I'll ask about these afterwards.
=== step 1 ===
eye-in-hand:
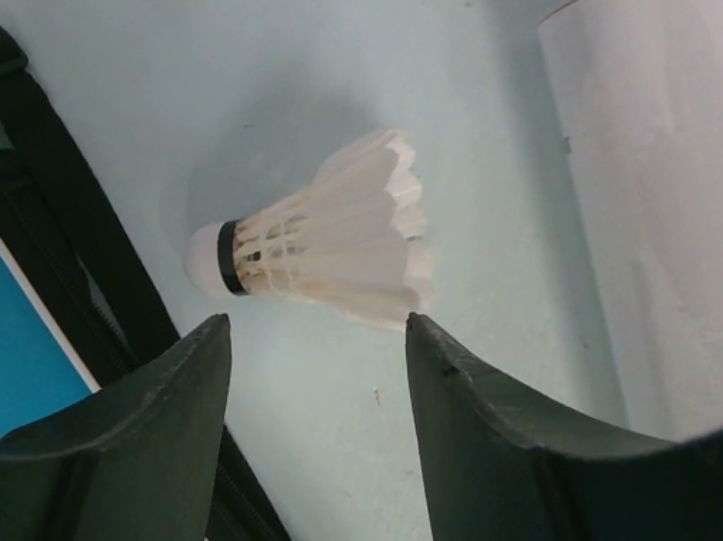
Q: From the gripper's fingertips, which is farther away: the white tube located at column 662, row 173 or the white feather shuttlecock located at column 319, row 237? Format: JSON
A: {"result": "white tube"}
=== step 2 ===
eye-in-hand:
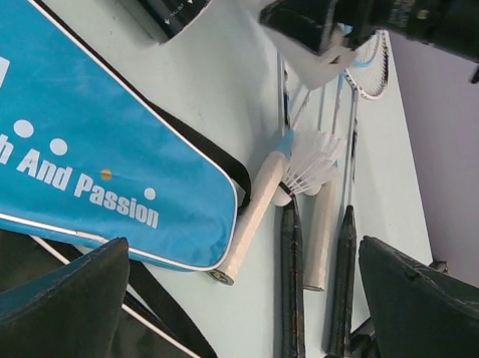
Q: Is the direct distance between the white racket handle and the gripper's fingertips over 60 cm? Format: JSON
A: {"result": false}
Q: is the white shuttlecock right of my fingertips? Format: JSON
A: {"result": true}
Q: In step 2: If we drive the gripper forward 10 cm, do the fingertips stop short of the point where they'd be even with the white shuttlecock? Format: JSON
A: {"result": true}
